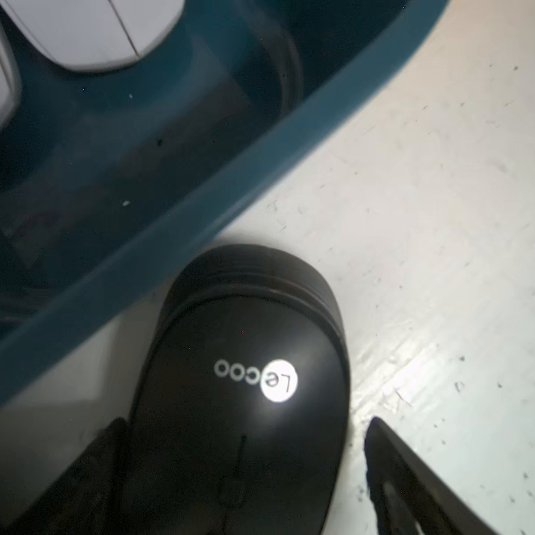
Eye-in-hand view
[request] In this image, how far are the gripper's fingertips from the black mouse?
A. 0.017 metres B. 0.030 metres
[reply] B
